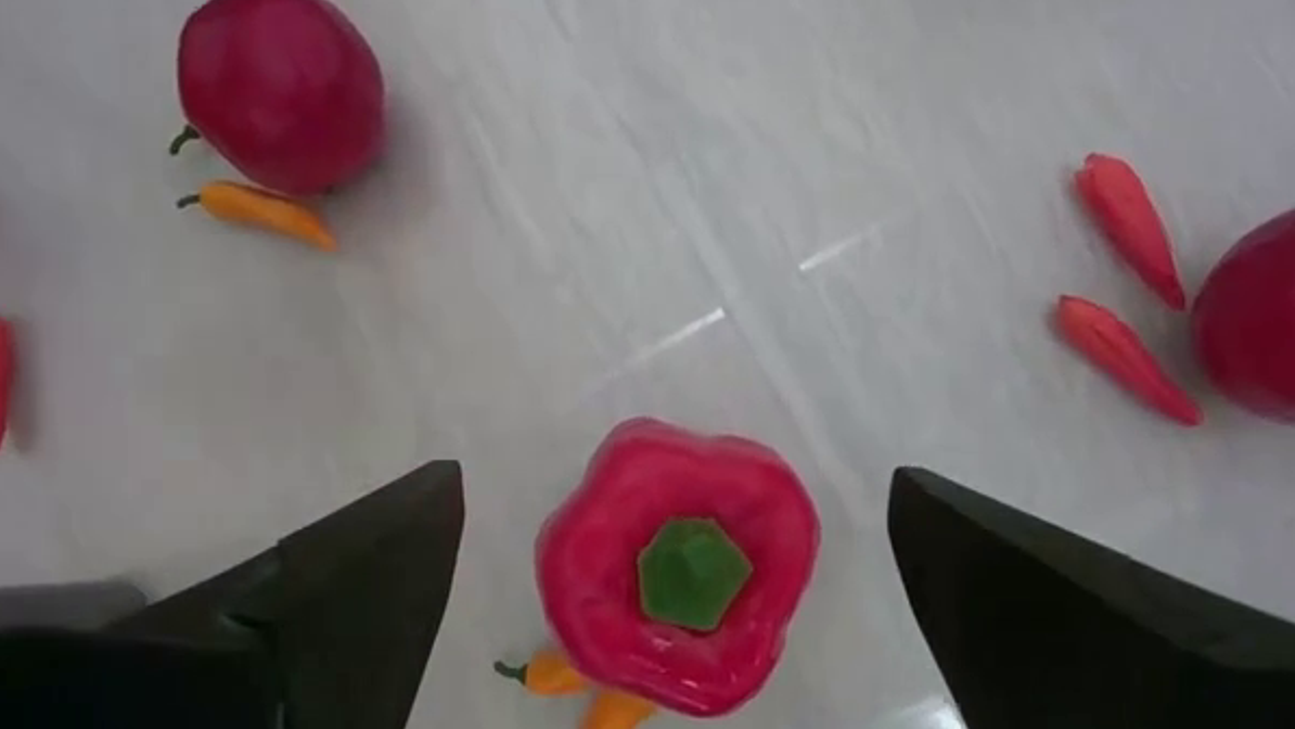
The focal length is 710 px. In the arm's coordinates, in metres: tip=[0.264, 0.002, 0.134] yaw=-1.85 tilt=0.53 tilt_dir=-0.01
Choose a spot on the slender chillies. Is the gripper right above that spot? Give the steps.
Slender chillies: pixel (1129, 231)
Where the gripper would land: (705, 484)
Error right in the picture ≈ 0.141 m
Error up in the picture ≈ 0.084 m
Picture right, in the arm's axes = (cos(yaw), sin(yaw)) = (cos(-1.85), sin(-1.85)) = (-0.276, -0.961)
Picture up, in the arm's axes = (-sin(yaw), cos(yaw)) = (0.961, -0.276)
Move = error right × picture right + error up × picture up = 0.141 × (-0.276, -0.961) + 0.084 × (0.961, -0.276) = (0.042, -0.159) m
Target = tip + move = (0.264, 0.002) + (0.042, -0.159) = (0.306, -0.157) m
Length of the move = √(0.042² + (-0.159)²) = 0.164 m
Lined up (within 0.02 m)? 0.164 ≥ 0.02, so no
